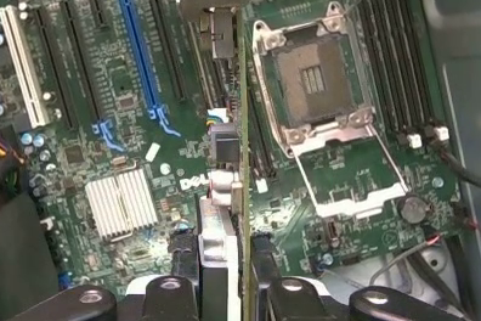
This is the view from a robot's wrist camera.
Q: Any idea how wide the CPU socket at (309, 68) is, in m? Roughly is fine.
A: Approx. 0.07 m.
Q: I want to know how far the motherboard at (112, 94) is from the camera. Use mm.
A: Approx. 345 mm.
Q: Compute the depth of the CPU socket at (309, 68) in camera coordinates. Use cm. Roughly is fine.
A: Approx. 35 cm.
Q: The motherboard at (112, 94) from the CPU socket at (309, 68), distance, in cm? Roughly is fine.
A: Approx. 14 cm.
